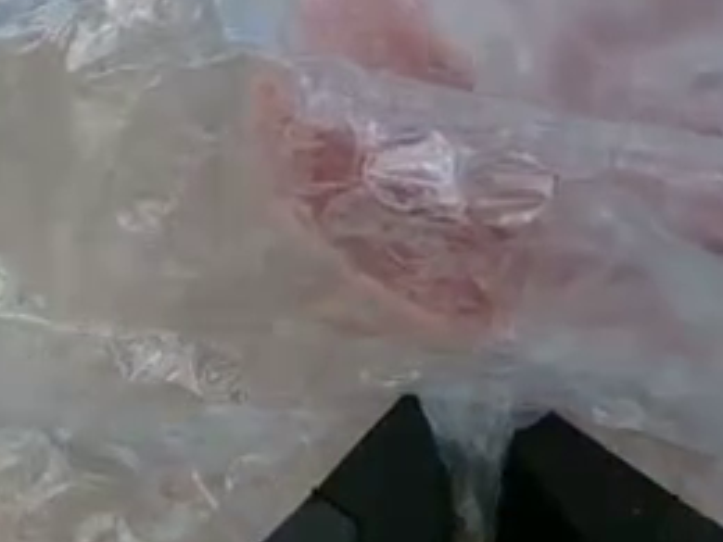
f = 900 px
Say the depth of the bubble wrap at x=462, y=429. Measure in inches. 3.7 inches
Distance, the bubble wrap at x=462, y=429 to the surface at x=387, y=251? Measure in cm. 7.2 centimeters
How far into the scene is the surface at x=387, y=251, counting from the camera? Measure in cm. 16.3 centimeters
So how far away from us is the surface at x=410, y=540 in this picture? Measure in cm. 6.7 centimeters
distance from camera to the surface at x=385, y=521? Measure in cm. 7.0 centimeters
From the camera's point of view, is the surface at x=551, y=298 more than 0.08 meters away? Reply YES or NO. YES
